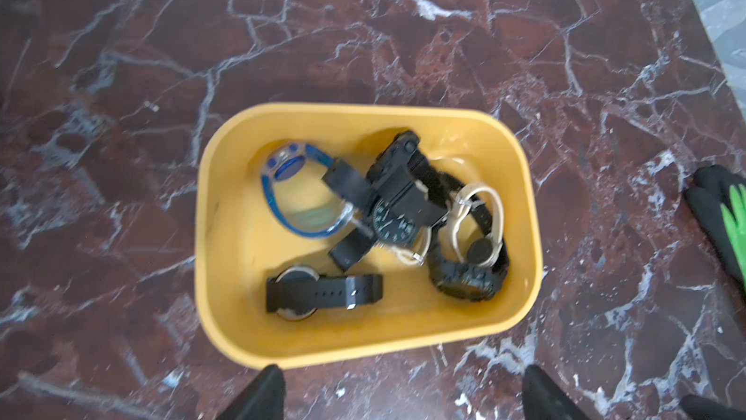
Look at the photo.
Is a 25 cm forward movement of the gripper going to overshoot the storage box located at (247, 249) with the fingertips? (Y/N)
Answer: Y
Without moving the gripper, would the storage box located at (247, 249) need to be moved left to get in line with it? (Y/N)
Answer: N
Is the black-strapped watch located at (300, 292) currently to the left of your hand? (Y/N)
Answer: Y
